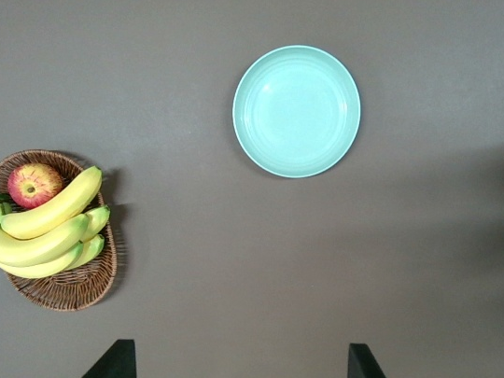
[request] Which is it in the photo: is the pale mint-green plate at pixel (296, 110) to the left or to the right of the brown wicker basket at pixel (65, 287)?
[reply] right
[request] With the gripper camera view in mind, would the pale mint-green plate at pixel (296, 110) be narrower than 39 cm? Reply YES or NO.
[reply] YES.
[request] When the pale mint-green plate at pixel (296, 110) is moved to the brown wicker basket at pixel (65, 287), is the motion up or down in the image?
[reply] down
